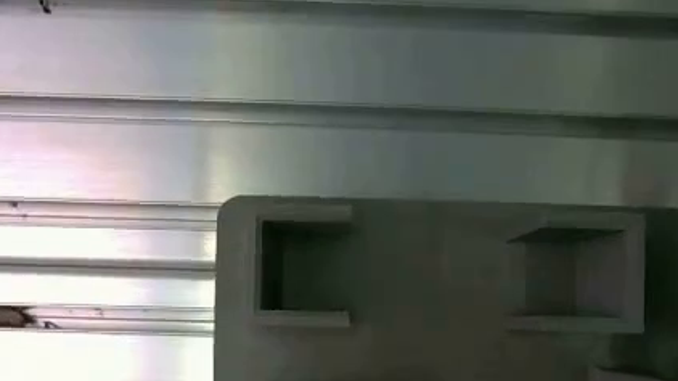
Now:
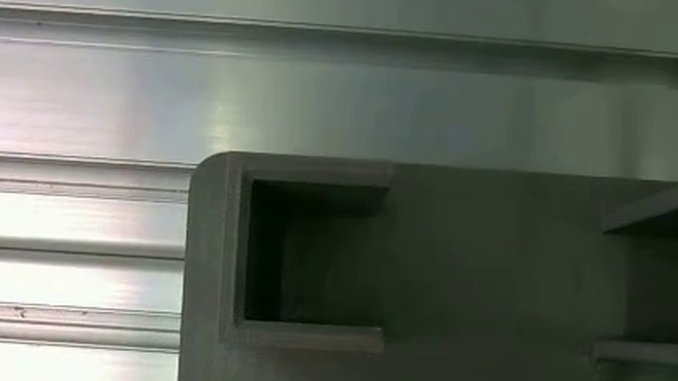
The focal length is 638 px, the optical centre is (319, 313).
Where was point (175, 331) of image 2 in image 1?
[210, 321]
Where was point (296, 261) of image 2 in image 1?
[292, 268]
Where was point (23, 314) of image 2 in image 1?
[101, 313]
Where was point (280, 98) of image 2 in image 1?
[277, 154]
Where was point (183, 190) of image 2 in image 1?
[212, 220]
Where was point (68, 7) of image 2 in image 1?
[125, 95]
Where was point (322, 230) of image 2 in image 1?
[309, 246]
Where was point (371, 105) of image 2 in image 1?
[342, 156]
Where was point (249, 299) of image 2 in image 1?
[261, 296]
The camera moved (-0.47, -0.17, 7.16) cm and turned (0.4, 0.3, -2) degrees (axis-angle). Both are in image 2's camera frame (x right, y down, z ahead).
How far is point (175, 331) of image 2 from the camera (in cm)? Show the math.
In image 1: (210, 321)
Lens distortion: small
With the camera's turn undone = (210, 321) rotated by (-0.4, -0.3, 2) degrees = (206, 322)
Parallax in x = 206 − 175 = 31 px
Pixels from centre = 206 − 319 = -113 px
Depth = (focal length × move right − pixels from centre × move ahead) / parallax = (638 × (-0.47) − (-113) × 7.16) / 31 = (-299.86 − (-809.08)) / 31 = 509.22 / 31 = 16.4 cm
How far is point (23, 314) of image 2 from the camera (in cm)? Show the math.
In image 1: (101, 313)
Lens distortion: small
With the camera's turn undone = (101, 313) rotated by (-0.4, -0.3, 2) degrees = (97, 310)
Parallax in x = 97 − 23 = 74 px
Pixels from centre = 97 − 319 = -222 px
Depth = (focal length × move right − pixels from centre × move ahead) / parallax = (638 × (-0.47) − (-222) × 7.16) / 74 = (-299.86 − (-1589.52)) / 74 = 1289.66 / 74 = 17.4 cm
